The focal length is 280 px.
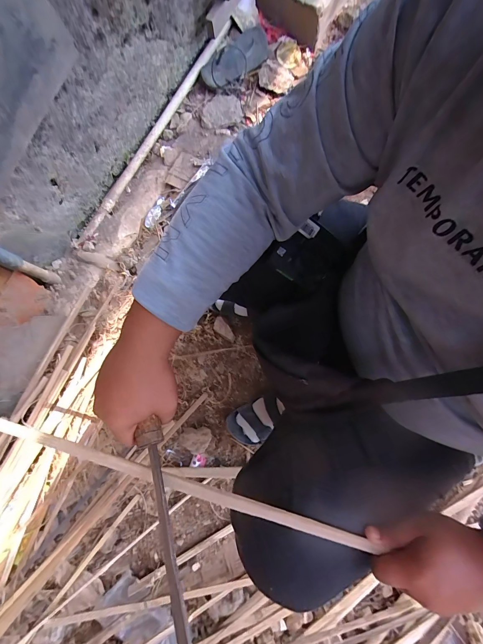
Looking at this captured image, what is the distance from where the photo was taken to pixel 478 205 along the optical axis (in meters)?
0.188

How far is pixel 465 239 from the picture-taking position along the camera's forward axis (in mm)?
204

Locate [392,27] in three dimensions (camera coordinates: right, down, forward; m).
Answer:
(0.099, -0.193, 0.185)

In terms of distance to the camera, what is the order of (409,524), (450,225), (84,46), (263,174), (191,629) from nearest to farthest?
(450,225)
(263,174)
(409,524)
(84,46)
(191,629)

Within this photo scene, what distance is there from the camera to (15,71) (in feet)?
1.552

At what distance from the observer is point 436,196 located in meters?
0.211

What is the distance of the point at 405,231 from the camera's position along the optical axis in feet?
0.783

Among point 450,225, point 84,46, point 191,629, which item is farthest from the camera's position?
point 191,629

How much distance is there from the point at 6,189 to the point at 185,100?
585mm

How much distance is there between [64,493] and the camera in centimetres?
66.1

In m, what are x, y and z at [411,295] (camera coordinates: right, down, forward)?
(0.155, -0.025, 0.257)

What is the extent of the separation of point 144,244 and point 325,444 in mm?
683

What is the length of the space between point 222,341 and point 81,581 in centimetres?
63.0

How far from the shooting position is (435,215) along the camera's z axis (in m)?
0.208

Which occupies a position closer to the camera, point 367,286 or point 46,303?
point 367,286

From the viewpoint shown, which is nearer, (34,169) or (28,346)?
(34,169)

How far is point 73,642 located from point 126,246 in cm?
96.2

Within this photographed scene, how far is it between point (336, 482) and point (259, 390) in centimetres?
41.1

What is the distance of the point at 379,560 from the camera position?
1.034 ft

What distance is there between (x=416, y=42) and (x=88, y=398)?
82.2cm

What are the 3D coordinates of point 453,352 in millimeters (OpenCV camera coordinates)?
(175, 25, 232)

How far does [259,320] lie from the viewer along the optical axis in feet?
1.183

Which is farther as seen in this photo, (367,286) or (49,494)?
(49,494)
